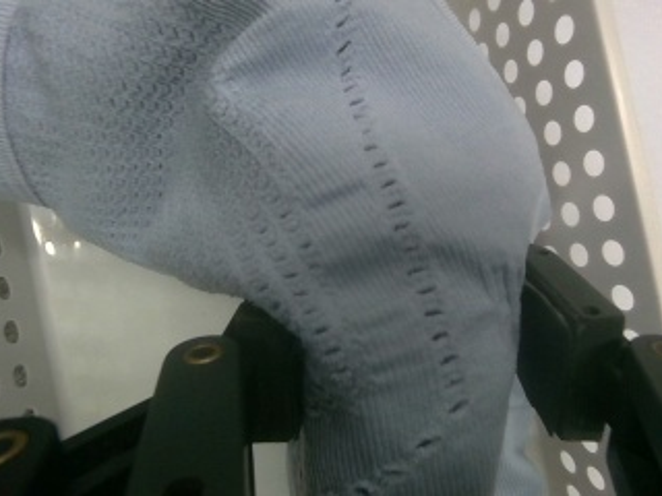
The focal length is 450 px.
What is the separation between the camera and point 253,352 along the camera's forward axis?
76 millimetres

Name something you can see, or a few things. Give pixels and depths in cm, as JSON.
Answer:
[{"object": "cloth", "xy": [373, 238], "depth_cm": 7.3}]

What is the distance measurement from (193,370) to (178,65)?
52mm

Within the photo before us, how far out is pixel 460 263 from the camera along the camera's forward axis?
0.075m

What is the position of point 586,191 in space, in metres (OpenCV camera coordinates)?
(0.086, -0.019, 0.144)

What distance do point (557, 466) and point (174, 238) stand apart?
0.190 meters

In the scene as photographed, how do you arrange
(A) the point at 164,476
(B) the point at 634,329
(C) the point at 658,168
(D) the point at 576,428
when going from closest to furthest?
(A) the point at 164,476
(D) the point at 576,428
(B) the point at 634,329
(C) the point at 658,168

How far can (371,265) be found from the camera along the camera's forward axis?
0.243 ft

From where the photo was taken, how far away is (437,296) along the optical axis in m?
0.074

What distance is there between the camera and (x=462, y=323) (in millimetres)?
75

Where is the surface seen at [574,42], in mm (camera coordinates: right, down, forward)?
(78, -66, 137)

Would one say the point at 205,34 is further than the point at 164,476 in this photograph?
Yes

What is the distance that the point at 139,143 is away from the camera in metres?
0.086

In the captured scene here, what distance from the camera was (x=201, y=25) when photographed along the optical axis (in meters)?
0.078

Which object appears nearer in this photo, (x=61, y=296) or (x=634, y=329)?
(x=634, y=329)

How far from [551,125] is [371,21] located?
10.7 centimetres

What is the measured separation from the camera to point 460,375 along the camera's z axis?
0.241 ft

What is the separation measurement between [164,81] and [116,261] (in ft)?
0.399
